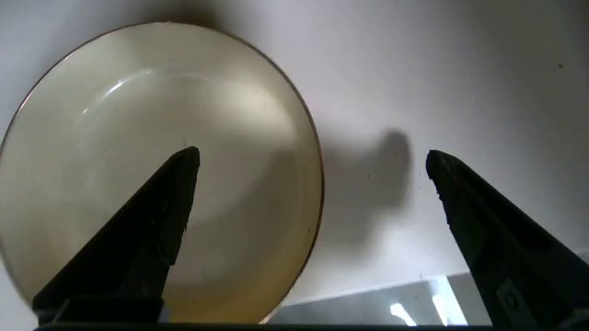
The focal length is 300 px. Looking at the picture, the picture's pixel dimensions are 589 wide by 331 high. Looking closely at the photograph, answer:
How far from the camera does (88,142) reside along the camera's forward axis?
16.6 centimetres

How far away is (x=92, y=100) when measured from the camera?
166 mm

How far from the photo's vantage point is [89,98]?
0.165m

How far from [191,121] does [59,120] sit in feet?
0.236

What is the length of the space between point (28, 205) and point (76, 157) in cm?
3.3

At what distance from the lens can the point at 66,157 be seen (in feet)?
0.539

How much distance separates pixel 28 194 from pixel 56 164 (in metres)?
0.020

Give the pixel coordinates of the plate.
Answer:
(157, 157)

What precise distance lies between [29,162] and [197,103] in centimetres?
9.5

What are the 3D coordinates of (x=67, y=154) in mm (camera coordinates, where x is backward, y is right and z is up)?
(-164, -124, 6)

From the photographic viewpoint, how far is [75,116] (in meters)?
0.165

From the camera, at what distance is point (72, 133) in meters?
0.165

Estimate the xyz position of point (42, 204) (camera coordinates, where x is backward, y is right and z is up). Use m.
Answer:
(-0.158, -0.132, -0.021)

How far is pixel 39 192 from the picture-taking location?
159mm

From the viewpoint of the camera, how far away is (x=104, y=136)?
16.7cm
